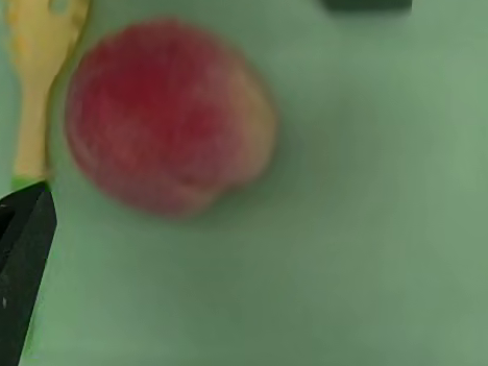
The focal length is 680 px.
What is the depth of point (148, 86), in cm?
21.5
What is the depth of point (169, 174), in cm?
21.4
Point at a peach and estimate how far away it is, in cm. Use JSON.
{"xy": [166, 114], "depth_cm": 21.2}
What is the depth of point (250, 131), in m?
0.230
